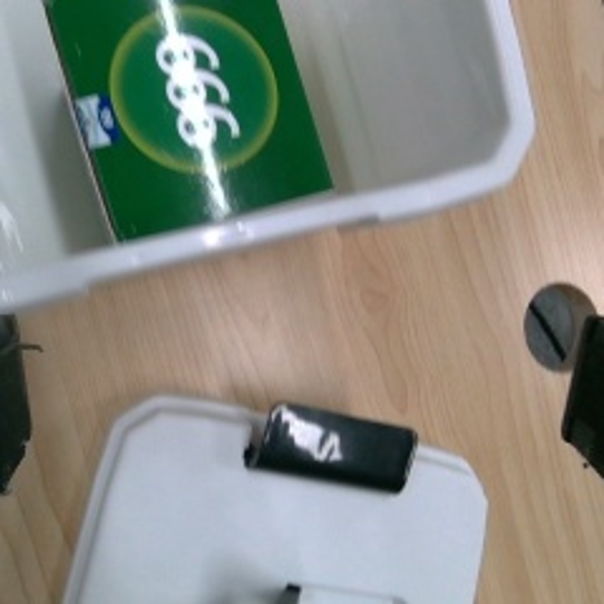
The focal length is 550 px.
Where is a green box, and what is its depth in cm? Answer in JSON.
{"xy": [182, 76], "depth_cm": 16.8}
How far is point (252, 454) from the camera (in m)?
0.223
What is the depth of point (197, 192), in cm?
16.8
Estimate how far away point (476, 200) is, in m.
0.289
